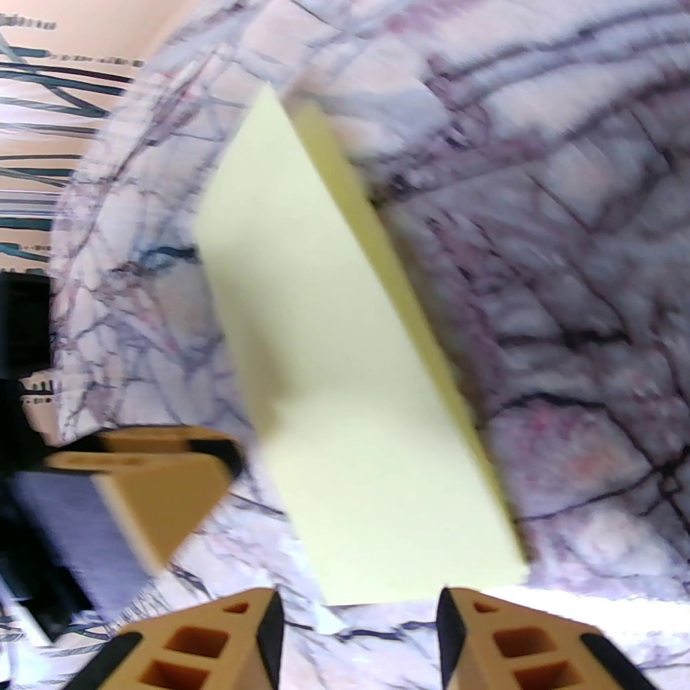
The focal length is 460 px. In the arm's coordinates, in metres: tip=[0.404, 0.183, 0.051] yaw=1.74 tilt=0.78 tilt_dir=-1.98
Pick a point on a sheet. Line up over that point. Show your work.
Sheet: pixel (353, 378)
Where the gripper would land: (481, 499)
Error right in the image ≈ -0.050 m
Error up in the image ≈ 0.033 m
Image right, in the arm's axes = (cos(yaw), sin(yaw)) = (cos(1.74), sin(1.74)) = (-0.168, 0.986)
Image up, in the arm's axes = (-sin(yaw), cos(yaw)) = (-0.986, -0.168)
Move = error right · image right + error up · image up = -0.050 · (-0.168, 0.986) + 0.033 · (-0.986, -0.168) = (-0.024, -0.055) m
New position = tip + move = (0.404, 0.183) + (-0.024, -0.055) = (0.380, 0.128) m
Length of the move = √((-0.024)² + (-0.055)²) = 0.060 m
Lined up before moving (within 0.02 m)? 0.060 ≥ 0.02, so no
